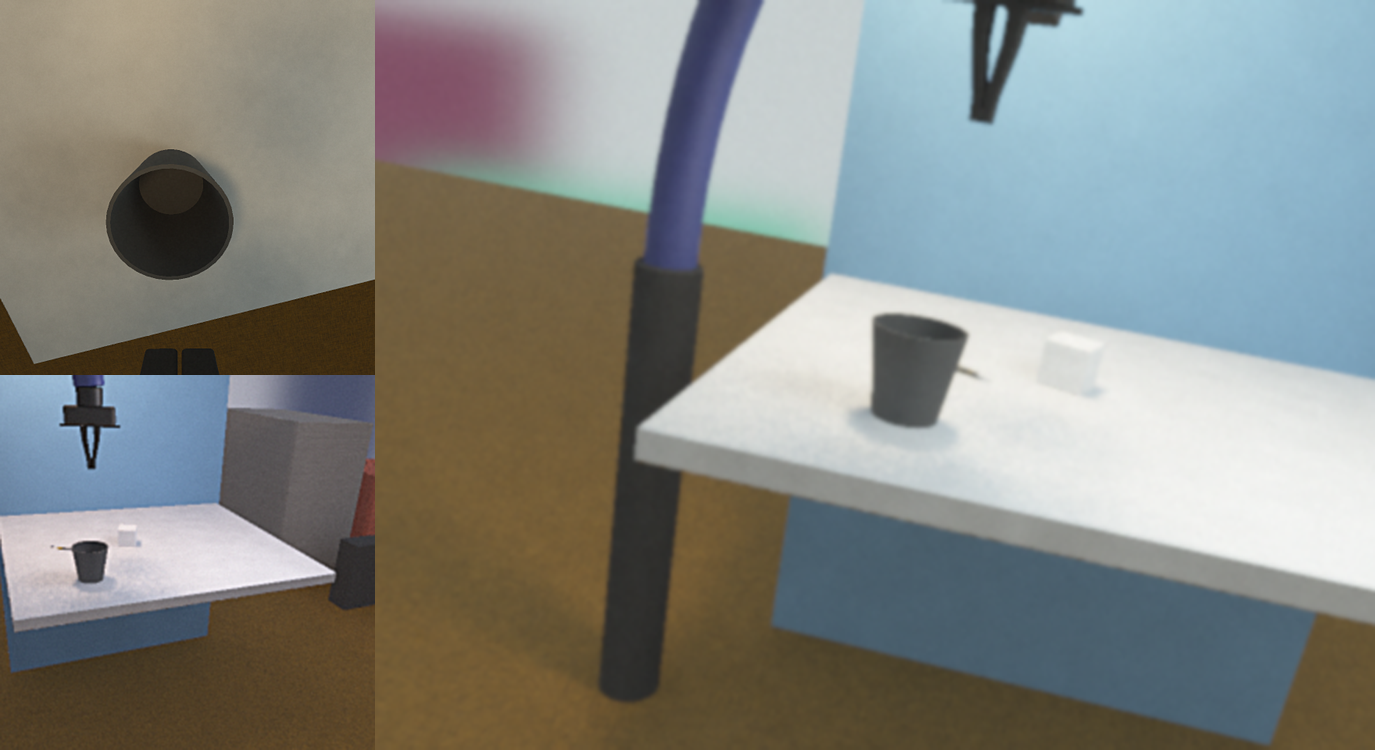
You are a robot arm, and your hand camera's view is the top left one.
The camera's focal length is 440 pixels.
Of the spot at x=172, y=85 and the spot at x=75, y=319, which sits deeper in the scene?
spot at x=75, y=319
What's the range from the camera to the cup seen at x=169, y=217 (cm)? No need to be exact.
38
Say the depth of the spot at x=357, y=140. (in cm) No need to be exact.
37
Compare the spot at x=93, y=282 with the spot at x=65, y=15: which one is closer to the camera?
spot at x=65, y=15
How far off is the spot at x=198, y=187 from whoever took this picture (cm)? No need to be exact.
38
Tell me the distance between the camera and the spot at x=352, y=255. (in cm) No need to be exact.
41
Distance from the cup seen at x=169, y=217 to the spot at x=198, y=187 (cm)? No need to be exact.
4
